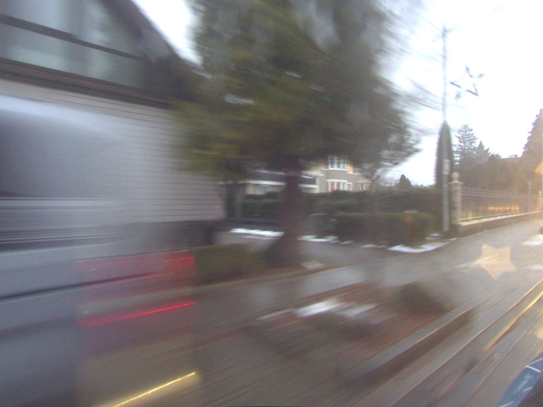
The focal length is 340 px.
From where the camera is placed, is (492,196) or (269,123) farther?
(492,196)

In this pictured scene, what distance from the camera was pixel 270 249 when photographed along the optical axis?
6741mm

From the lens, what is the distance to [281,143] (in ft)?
17.3

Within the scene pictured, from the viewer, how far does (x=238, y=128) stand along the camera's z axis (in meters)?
5.23

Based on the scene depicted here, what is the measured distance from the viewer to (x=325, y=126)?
584 centimetres

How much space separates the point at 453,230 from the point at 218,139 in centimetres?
1201

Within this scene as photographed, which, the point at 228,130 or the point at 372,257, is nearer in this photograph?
the point at 228,130

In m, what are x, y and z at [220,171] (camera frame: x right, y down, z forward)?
(-0.83, -0.51, 5.49)

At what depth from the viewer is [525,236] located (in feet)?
46.8

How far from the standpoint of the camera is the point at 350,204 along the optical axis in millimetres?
15631

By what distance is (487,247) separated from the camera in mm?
10651

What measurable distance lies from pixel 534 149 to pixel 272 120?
64.2 m

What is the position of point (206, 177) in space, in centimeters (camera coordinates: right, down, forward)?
(-108, -42, 553)

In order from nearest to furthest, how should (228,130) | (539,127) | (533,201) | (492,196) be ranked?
(228,130), (492,196), (533,201), (539,127)

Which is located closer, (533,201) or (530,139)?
(533,201)

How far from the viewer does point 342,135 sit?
5.37 m

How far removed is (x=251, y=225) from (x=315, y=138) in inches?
426

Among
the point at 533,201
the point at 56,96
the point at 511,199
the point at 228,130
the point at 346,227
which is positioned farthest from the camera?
the point at 533,201

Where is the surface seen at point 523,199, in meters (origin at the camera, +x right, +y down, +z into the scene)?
(19.44, -0.31, 26.29)

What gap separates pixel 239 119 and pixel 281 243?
2669 millimetres

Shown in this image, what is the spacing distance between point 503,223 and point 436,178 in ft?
21.8

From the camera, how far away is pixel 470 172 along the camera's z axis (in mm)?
52069

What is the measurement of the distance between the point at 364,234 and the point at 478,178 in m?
49.2
